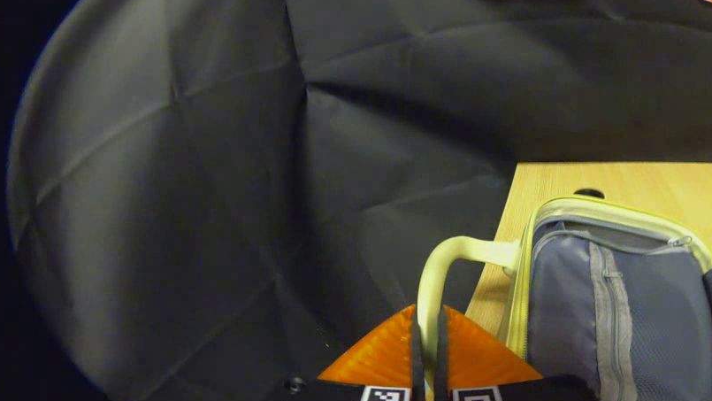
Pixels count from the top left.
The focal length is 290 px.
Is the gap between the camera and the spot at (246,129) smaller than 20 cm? no
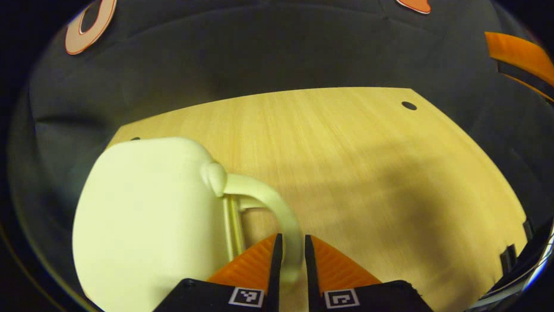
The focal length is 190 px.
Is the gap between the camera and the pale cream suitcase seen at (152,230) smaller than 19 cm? yes
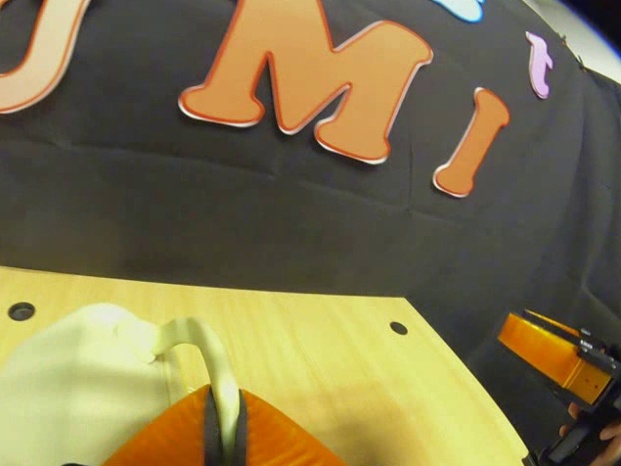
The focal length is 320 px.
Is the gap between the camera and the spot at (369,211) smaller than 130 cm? yes
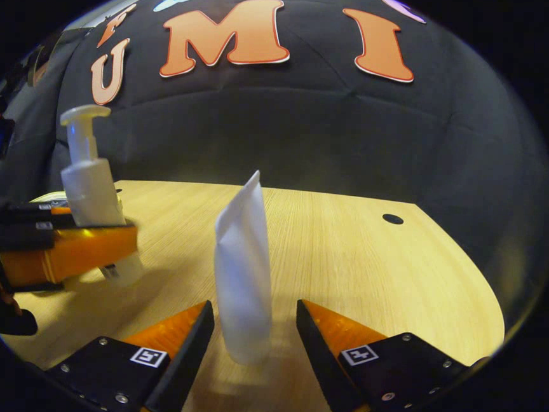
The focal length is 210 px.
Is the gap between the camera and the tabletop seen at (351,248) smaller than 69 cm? yes
